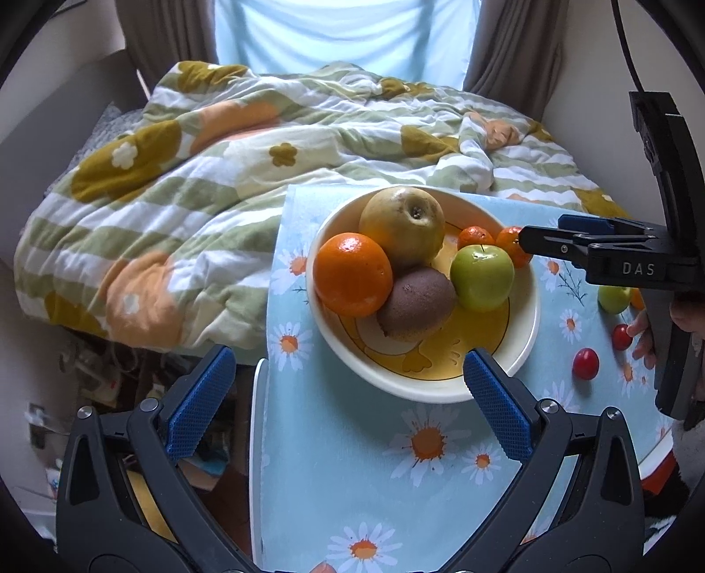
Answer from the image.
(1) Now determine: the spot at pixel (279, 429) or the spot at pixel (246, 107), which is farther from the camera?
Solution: spot at pixel (246, 107)
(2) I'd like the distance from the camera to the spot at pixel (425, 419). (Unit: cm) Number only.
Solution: 17.4
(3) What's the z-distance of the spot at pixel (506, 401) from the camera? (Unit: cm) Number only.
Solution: 7.1
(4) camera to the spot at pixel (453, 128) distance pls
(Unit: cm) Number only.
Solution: 73.7
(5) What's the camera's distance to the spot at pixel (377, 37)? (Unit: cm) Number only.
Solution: 97.0
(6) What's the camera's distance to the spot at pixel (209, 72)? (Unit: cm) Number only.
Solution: 61.9
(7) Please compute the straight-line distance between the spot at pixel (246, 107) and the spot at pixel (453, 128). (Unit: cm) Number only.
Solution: 62.1
